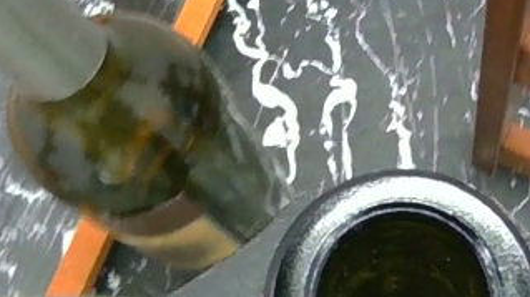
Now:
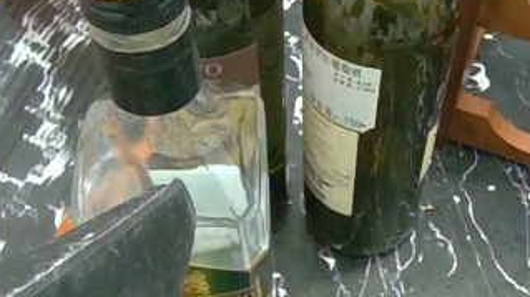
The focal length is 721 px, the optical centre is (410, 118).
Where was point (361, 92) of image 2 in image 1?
hidden
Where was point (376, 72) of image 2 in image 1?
hidden
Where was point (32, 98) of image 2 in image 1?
hidden
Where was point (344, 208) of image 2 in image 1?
hidden
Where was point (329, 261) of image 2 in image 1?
out of view
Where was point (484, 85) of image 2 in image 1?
out of view
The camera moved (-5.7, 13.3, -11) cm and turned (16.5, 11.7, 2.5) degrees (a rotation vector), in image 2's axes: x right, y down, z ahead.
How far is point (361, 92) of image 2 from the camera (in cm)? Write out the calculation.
In image 1: hidden, so can't triangulate
Depth by eye ≈ 32.8 cm
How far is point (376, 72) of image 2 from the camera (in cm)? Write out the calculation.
In image 1: hidden, so can't triangulate
Depth by eye ≈ 32.0 cm
